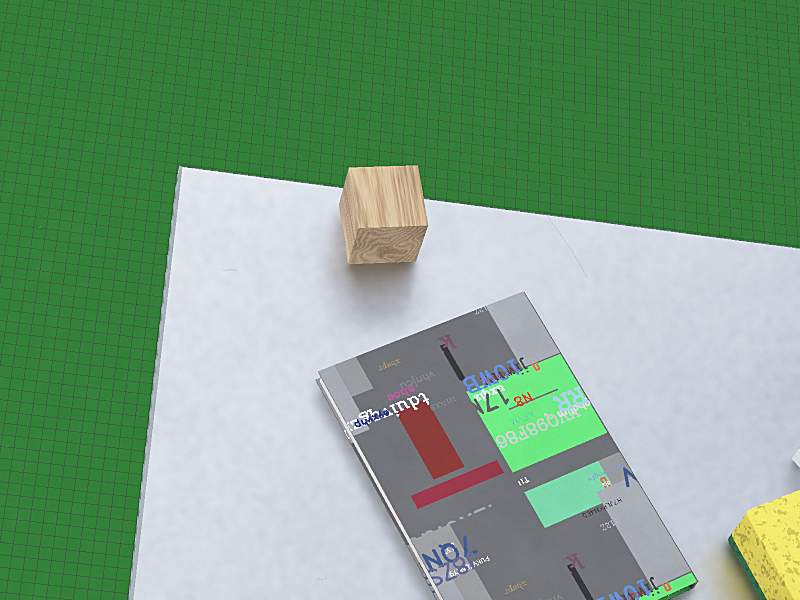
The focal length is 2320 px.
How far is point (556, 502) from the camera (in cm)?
124.7
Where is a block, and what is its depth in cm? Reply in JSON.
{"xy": [383, 214], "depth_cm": 128.5}
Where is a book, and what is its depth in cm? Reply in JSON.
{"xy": [501, 465], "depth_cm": 125.3}
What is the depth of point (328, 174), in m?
2.456
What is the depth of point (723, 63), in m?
2.619
